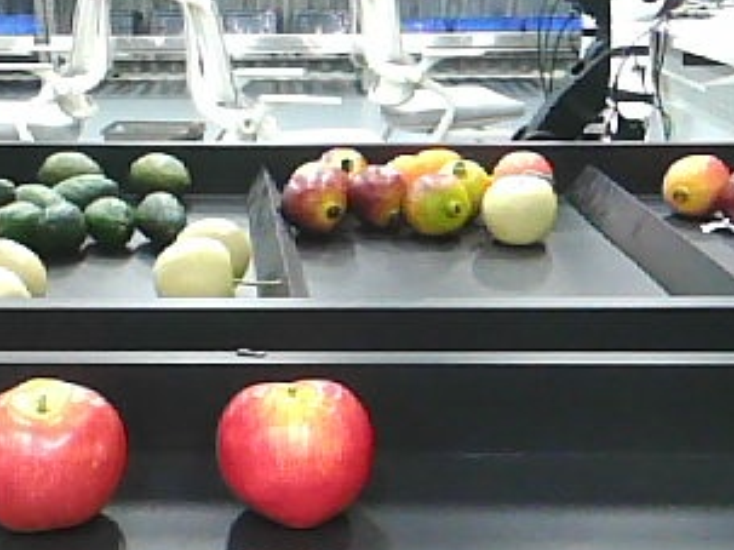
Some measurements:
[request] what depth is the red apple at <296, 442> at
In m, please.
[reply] Looks like 0.721 metres.
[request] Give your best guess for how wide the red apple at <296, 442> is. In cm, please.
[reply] Just about 9.6 centimetres.
